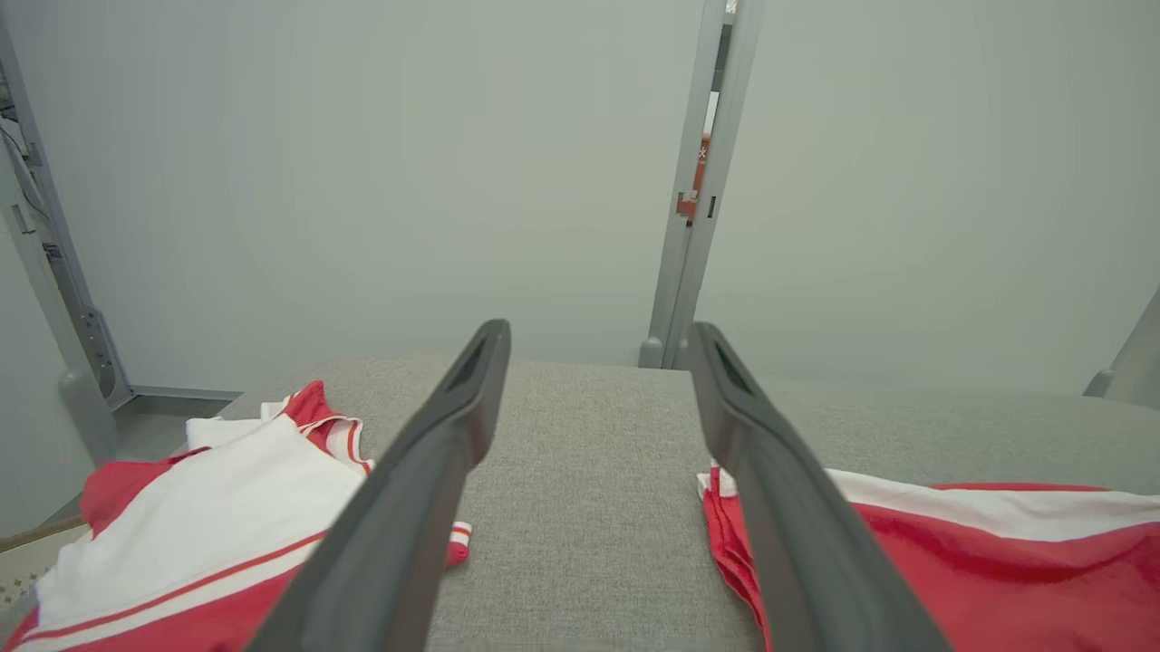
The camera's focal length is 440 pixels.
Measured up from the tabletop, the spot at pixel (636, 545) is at 0.000 meters.
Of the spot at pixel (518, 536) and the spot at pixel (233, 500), the spot at pixel (518, 536) is lower.
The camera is 0.227 meters above the tabletop.
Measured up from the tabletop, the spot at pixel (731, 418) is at 0.181 meters.
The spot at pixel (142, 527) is 0.029 meters above the tabletop.
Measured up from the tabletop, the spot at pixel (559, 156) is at 0.170 meters.
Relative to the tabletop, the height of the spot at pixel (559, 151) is 0.177 meters.
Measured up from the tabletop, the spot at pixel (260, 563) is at 0.026 meters.
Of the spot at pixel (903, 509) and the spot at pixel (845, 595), the spot at pixel (903, 509) is lower.
